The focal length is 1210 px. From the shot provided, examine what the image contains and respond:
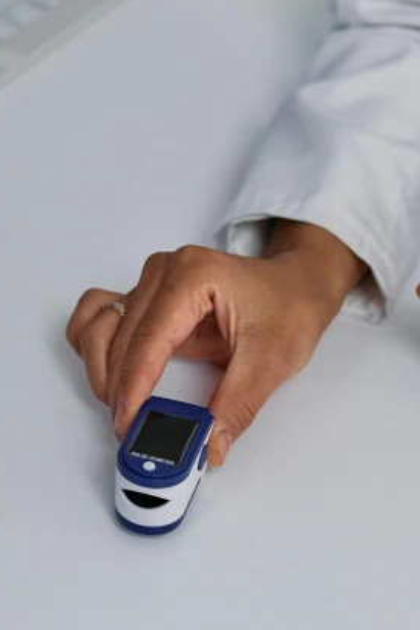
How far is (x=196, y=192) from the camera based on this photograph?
0.85m

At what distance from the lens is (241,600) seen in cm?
58

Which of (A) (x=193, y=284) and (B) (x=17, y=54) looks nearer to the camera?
(A) (x=193, y=284)

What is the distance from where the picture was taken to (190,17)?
104 centimetres

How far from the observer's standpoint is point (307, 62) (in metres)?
1.00

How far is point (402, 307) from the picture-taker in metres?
0.78

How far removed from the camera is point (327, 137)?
838 mm

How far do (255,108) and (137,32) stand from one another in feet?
0.46

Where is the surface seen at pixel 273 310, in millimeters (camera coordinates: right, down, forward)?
(37, -3, 718)

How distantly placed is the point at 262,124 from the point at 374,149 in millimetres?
115

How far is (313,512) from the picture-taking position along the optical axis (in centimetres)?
63

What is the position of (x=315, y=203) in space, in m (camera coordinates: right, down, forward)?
(0.07, -0.07, 0.80)

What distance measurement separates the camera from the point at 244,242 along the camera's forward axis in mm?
812

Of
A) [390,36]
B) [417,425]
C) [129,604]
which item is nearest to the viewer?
[129,604]

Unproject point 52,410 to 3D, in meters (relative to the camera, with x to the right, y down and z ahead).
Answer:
(-0.09, 0.05, 0.68)

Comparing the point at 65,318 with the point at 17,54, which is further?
the point at 17,54

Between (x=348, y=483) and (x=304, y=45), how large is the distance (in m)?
0.48

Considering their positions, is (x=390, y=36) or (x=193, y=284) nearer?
(x=193, y=284)

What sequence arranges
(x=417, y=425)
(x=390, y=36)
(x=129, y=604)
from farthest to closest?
(x=390, y=36) > (x=417, y=425) > (x=129, y=604)

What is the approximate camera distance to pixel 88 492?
634 mm

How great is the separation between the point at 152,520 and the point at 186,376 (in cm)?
14

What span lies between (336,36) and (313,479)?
1.36 feet

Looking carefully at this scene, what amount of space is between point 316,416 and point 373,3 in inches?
14.6
